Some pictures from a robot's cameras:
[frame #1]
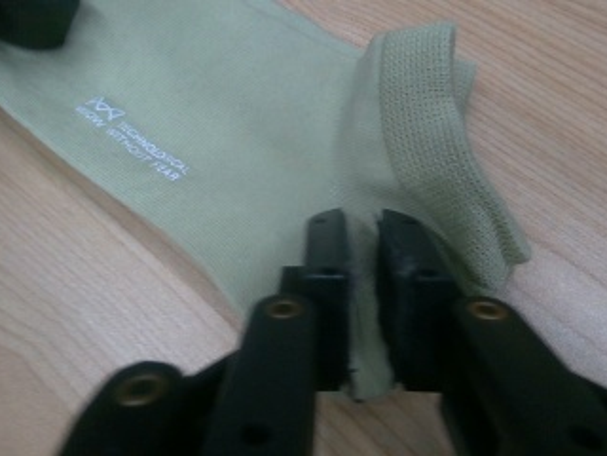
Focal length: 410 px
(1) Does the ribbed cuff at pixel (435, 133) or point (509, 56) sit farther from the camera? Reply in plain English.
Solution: Point (509, 56) lies farther out.
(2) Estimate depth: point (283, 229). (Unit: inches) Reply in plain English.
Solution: Roughly 4.0 inches from the viewpoint.
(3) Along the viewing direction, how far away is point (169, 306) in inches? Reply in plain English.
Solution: Estimated at 4.6 inches.
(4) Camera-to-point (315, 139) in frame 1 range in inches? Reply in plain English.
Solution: The camera is 4.3 inches from point (315, 139) in frame 1.
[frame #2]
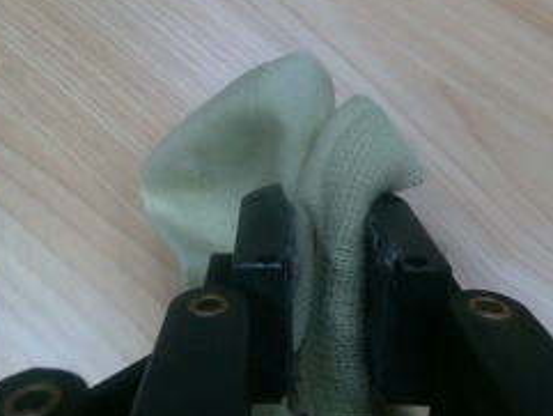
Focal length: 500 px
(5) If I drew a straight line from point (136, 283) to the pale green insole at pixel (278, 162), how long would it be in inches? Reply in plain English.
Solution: Roughly 2.5 inches.
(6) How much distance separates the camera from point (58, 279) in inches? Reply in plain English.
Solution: Approximately 5.6 inches.
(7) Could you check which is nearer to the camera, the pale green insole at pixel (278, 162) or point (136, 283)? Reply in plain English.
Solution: The pale green insole at pixel (278, 162), it seems.
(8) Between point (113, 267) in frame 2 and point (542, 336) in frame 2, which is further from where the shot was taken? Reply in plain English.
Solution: Point (113, 267) in frame 2 is more distant.
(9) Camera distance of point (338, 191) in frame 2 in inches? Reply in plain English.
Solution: About 3.7 inches.
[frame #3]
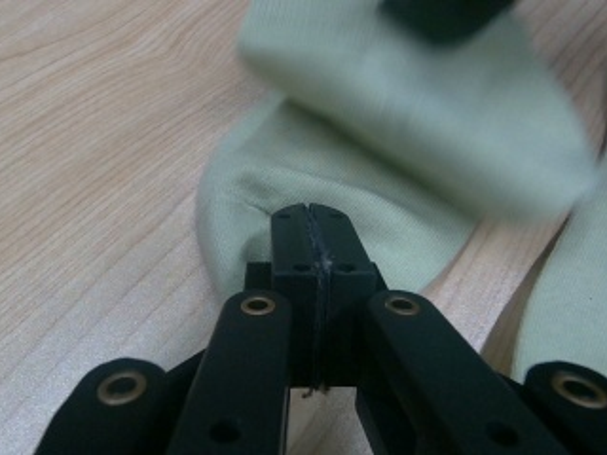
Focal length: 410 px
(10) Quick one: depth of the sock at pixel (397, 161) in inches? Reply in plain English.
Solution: It's 4.1 inches away.
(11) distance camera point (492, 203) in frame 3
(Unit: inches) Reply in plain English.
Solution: 4.5 inches from the camera.
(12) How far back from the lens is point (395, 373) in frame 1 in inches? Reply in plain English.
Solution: The depth is 3.1 inches.
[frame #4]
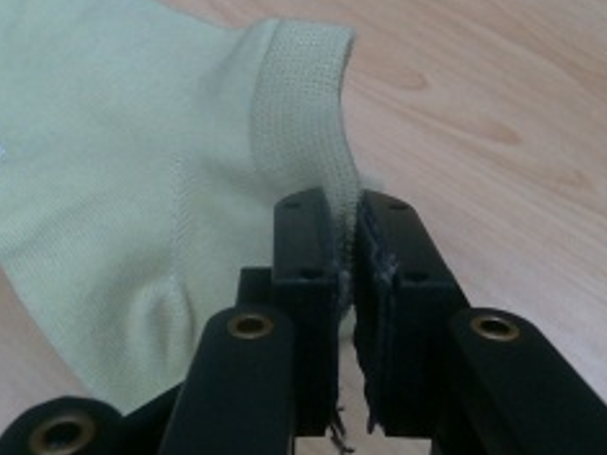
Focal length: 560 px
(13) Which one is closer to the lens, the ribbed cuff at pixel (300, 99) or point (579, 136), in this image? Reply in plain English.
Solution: I'd say the ribbed cuff at pixel (300, 99).
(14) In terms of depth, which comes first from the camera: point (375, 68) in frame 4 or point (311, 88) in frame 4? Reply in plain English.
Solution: That's point (311, 88) in frame 4.
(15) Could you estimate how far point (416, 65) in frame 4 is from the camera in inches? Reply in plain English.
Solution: It's 10.8 inches away.
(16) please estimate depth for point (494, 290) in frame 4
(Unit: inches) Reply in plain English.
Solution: I'd say 9.2 inches.
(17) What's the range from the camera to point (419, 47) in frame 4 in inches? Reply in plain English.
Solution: Maybe 11.0 inches.
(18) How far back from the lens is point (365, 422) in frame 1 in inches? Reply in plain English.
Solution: I'd estimate 4.0 inches.
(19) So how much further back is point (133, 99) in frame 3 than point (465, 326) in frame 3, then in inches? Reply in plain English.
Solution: That's about 1.1 inches.
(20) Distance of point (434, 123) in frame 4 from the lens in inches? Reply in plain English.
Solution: The camera is 10.3 inches from point (434, 123) in frame 4.
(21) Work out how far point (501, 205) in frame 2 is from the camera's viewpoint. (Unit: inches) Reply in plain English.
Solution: The camera is 5.9 inches from point (501, 205) in frame 2.
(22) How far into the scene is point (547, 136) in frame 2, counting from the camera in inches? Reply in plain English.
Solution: 6.1 inches.
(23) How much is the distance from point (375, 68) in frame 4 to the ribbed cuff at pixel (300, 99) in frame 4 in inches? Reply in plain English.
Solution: They're about 6.6 inches apart.
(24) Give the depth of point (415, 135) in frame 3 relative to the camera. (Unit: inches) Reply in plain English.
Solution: 3.6 inches, roughly.
